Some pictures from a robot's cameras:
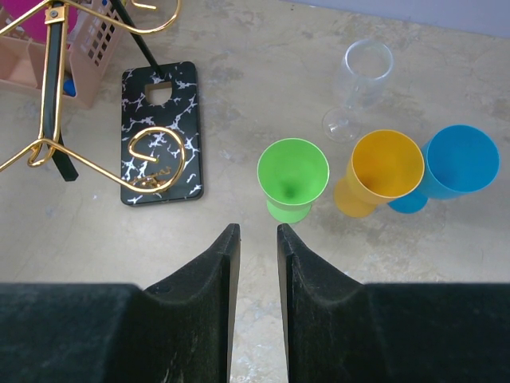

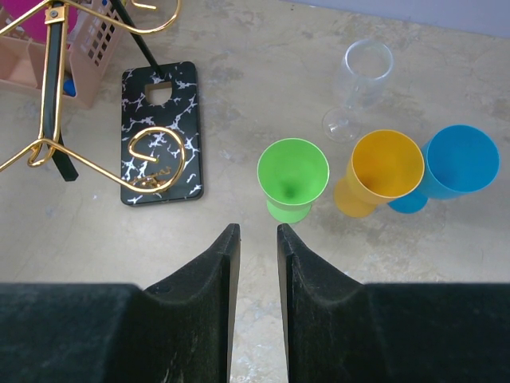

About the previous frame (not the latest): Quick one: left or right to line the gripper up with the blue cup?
Right
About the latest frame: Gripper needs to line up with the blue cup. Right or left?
Right
